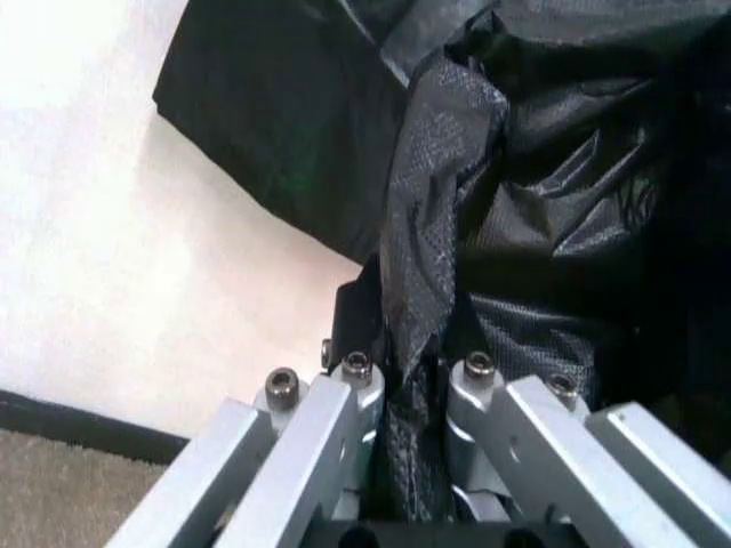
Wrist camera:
**I want to know how far point (540, 257) is from the camera.**
Around 139 mm

**Find the distance between point (372, 162) and the camera.**
Around 289 mm

**Find the depth of point (617, 109).**
Around 128 mm

**Of the two, point (438, 435) and point (390, 55), which is closest to the camera?**
Point (438, 435)

**How far into the scene is point (505, 170), counting from the camera?**
Around 135 mm

